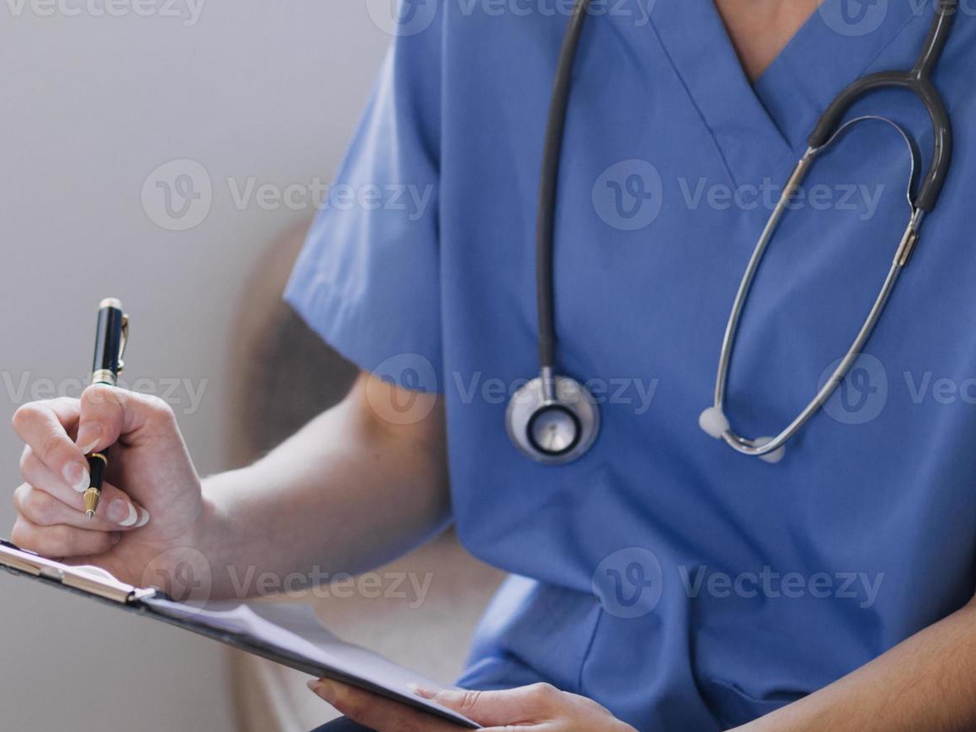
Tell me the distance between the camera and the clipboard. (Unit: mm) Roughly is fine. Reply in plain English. The camera sees the clipboard at a depth of 890 mm.
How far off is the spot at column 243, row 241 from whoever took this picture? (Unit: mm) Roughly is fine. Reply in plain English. Looking through the camera, the spot at column 243, row 241 is about 1526 mm away.
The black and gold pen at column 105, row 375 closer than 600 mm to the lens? no
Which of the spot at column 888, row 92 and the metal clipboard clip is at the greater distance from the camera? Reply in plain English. Out of the spot at column 888, row 92 and the metal clipboard clip, the one further from the camera is the spot at column 888, row 92.
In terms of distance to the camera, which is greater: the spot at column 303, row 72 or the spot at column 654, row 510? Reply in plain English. Of the two, the spot at column 303, row 72 and the spot at column 654, row 510, the farther is the spot at column 303, row 72.
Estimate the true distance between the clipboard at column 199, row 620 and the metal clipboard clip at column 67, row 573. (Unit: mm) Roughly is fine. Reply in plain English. The estimated distance from the metal clipboard clip at column 67, row 573 to the clipboard at column 199, row 620 is 93 mm.
